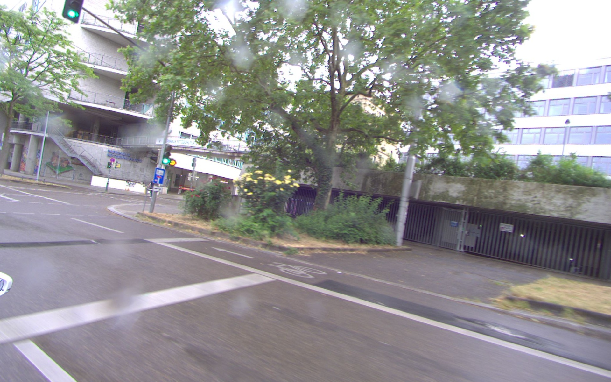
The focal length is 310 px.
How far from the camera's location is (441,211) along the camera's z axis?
19398 millimetres

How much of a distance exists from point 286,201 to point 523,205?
12503 millimetres

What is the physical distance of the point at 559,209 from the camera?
48.3 ft

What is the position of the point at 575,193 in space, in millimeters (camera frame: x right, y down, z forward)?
(12395, -285, 14484)

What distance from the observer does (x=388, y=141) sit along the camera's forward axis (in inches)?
691

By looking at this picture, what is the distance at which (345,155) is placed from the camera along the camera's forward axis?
19.9m

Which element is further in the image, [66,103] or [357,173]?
[66,103]

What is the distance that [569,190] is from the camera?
14.7m

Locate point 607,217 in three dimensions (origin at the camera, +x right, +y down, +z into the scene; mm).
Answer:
(13080, 752, 13635)

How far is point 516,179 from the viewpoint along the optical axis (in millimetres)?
16423

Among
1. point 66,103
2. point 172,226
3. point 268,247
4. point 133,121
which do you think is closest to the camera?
point 268,247

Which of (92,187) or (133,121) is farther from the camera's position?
(133,121)

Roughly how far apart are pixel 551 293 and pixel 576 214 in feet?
32.9

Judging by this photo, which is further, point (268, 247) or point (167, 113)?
point (167, 113)

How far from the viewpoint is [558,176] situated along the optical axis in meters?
15.4

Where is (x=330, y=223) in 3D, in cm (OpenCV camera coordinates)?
(98, 95, 1293)

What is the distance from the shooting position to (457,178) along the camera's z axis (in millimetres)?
17844

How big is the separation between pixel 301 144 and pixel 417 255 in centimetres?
867

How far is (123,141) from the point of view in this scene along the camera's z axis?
43.9 m

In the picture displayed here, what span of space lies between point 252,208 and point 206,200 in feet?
10.2

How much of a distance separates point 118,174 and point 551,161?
41.0m

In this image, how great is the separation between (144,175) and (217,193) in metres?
30.0

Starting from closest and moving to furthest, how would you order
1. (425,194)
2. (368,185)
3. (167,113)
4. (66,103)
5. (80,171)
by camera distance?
(167,113), (425,194), (368,185), (66,103), (80,171)
